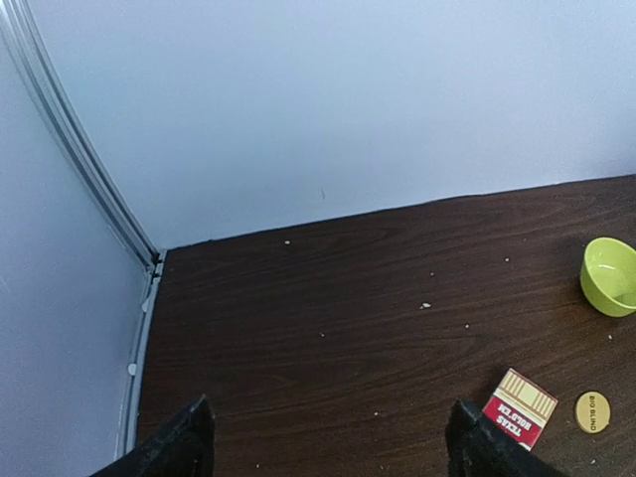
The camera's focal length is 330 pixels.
forward gripper travel left to the yellow button = 10 cm
L/R offset from the fingertips to the yellow button = right 29 cm
TCP vertical move in camera frame for the yellow button = down
